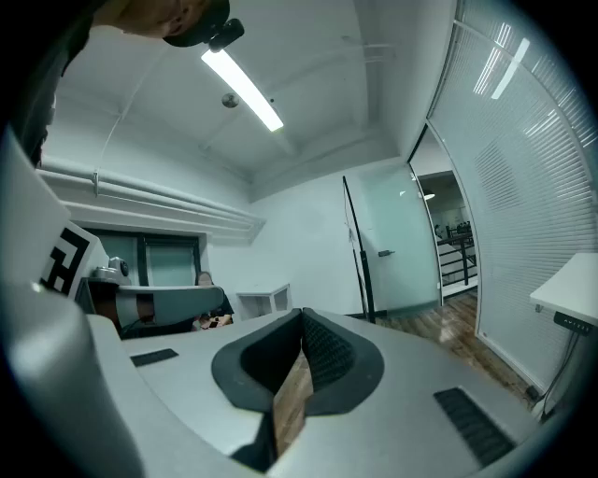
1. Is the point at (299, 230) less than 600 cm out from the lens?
Yes.
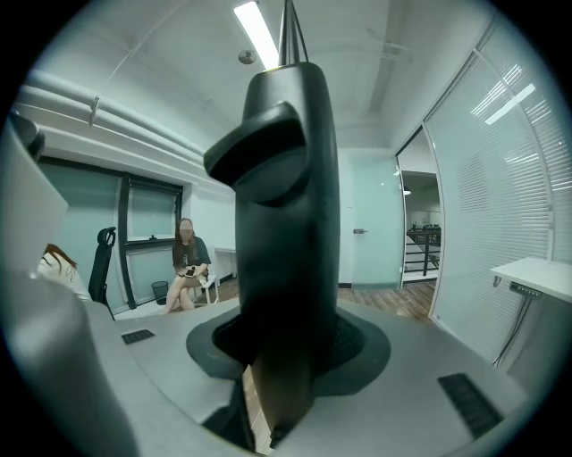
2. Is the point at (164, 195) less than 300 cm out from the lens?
Yes.
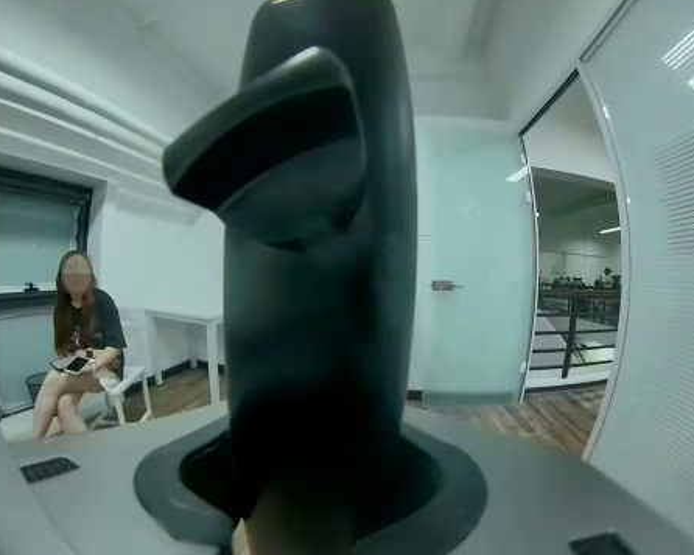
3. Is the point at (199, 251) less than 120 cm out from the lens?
No.
